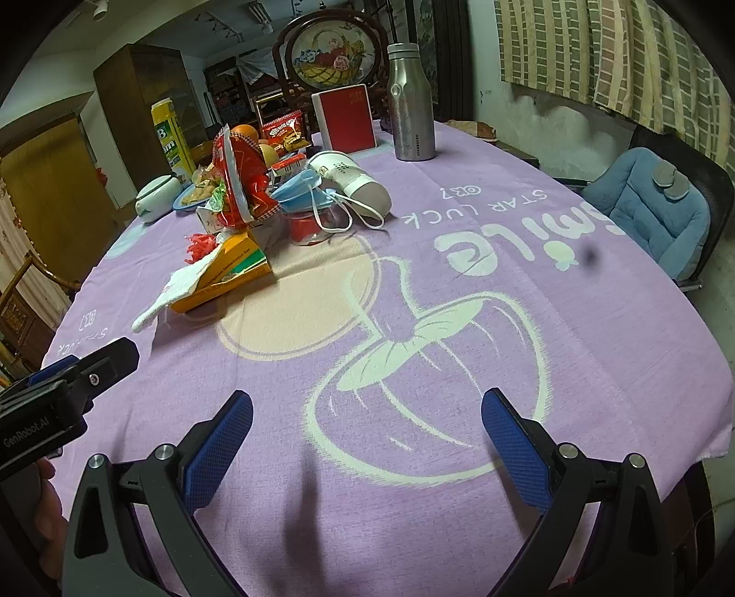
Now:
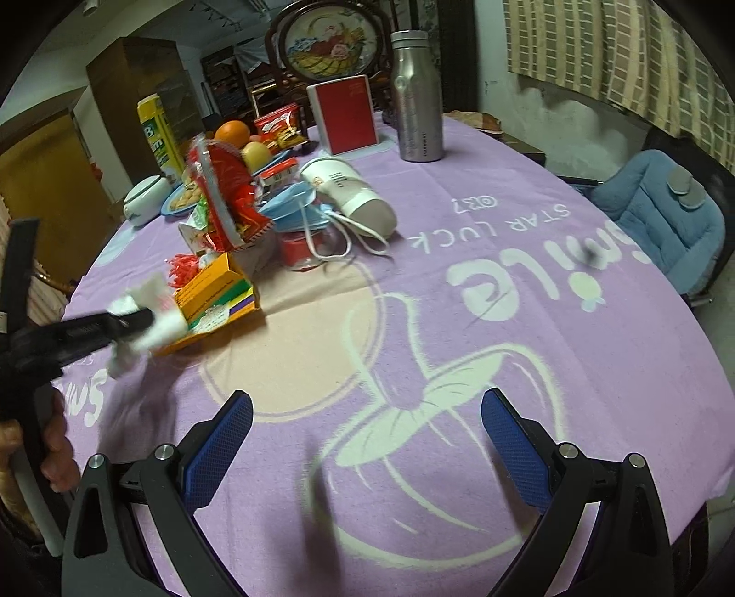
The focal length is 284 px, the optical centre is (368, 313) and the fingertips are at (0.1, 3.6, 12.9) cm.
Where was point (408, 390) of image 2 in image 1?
[400, 327]
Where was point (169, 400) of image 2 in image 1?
[182, 353]
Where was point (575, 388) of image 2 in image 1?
[551, 326]
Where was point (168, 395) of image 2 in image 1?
[181, 349]
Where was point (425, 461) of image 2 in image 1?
[416, 384]
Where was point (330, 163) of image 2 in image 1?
[333, 155]
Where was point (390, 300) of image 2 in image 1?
[385, 262]
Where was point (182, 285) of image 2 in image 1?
[199, 259]
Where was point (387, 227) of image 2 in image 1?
[383, 208]
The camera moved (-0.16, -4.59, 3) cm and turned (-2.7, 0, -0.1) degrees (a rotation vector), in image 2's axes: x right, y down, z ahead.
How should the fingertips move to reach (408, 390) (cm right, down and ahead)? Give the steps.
Same point in image 1: (400, 327)
Lens distortion: small
Without the rotation = (400, 327) rotated by (2.7, 0, 0.1) degrees = (400, 314)
Shift in y = 314 − 390 = -76 px
Pixels from centre = 314 − 313 = 1 px
Depth = (focal length × move down − pixels from centre × move ahead) ÷ shift = (284 × (-4.59) − 1 × 3) ÷ (-76) = (-1303.56 − 3) ÷ (-76) = -1306.56 ÷ (-76) = 17.2 cm
Right of the camera ≈ 2.5 cm
Down from the camera ≈ 4.8 cm
From the fingertips = (right, down, depth) − fingertips = (2.5, 4.8, 17.2) − (0.1, 3.6, 12.9) = (2.4, 1.2, 4.3) cm
Between the fingers? no
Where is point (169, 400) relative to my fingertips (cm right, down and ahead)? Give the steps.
Same point in image 1: (182, 353)
Lens distortion: too large to triangulate
Depth ≈ 18.4 cm
Right of the camera ≈ -16.5 cm
Down from the camera ≈ 7.3 cm
From the fingertips = (right, down, depth) − fingertips = (-16.5, 7.3, 18.4) − (0.1, 3.6, 12.9) = (-16.6, 3.7, 5.5) cm
Between the fingers? no
